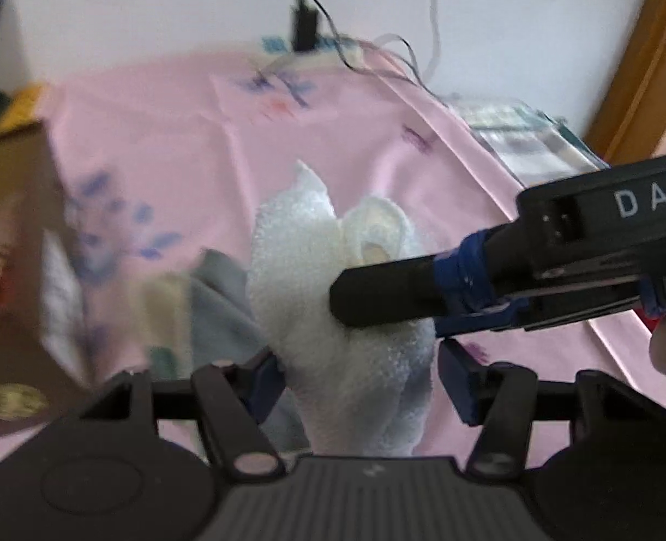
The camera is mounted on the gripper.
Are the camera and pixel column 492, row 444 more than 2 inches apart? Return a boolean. True
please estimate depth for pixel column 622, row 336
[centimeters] That's 31.1 centimeters.
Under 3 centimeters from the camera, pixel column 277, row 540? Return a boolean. False
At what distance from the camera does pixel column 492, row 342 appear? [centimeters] Looks like 29.6 centimeters.
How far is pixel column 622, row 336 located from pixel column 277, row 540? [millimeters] My estimate is 386 millimeters.
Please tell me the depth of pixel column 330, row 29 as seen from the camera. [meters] 0.614 meters or so.
